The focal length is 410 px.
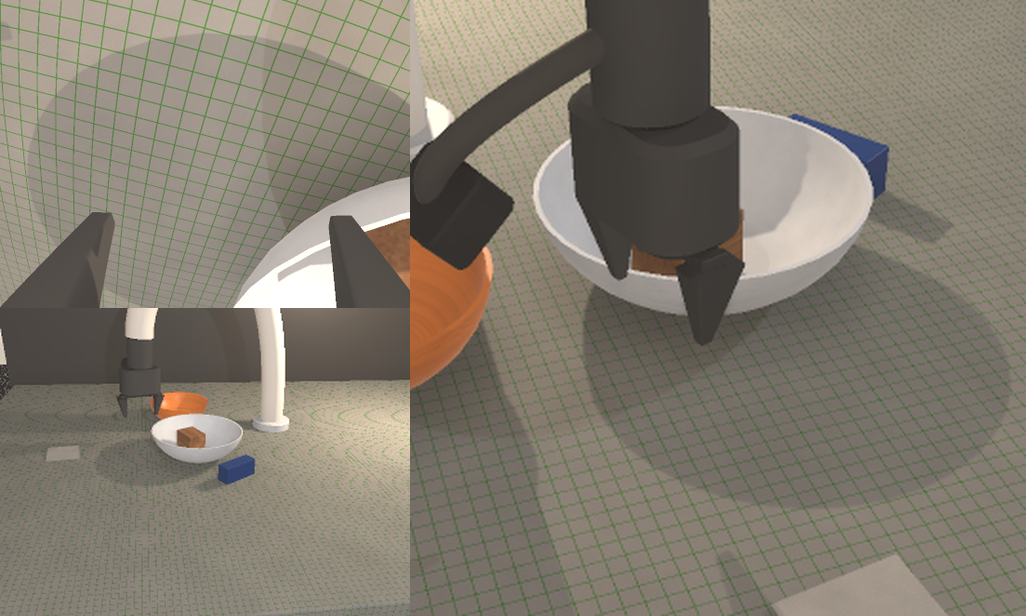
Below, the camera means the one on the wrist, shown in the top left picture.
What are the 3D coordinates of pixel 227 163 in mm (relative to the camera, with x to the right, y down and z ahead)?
(10, 5, 188)

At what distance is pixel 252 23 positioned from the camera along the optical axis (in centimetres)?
14.4

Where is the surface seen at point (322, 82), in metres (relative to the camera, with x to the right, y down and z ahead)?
(0.046, -0.029, 0.155)

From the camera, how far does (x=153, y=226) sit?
22.3 cm

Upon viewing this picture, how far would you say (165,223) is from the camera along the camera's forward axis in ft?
0.723

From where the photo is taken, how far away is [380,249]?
16.7 cm

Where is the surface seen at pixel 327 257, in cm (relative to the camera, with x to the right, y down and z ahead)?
(6.8, 5.9, 21.7)

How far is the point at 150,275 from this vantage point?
0.255 m

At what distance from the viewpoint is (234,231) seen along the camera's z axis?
0.217m

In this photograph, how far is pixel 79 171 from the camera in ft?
0.667

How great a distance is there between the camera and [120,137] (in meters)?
0.186

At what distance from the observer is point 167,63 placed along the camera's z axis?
158 millimetres
